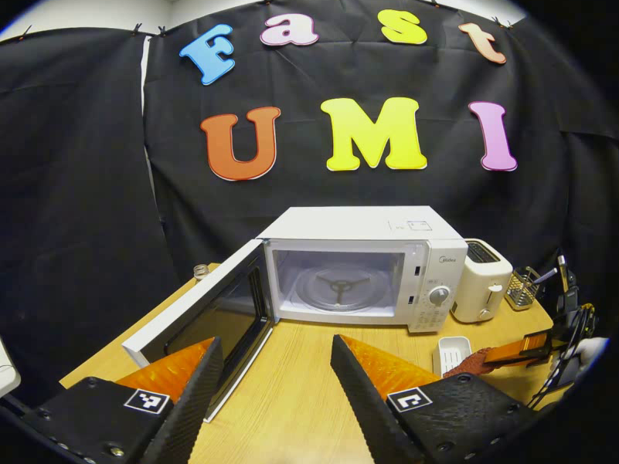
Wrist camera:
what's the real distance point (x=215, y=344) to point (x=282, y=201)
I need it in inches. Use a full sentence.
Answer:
Point (x=215, y=344) and point (x=282, y=201) are 29.5in apart.
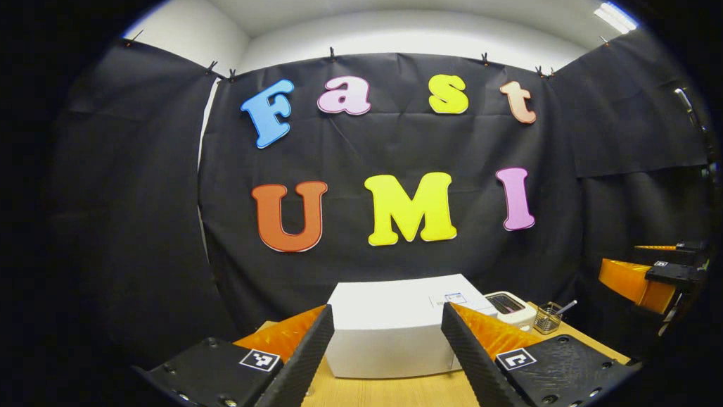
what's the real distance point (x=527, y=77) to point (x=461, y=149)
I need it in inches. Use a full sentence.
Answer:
Point (x=527, y=77) and point (x=461, y=149) are 29.1in apart.
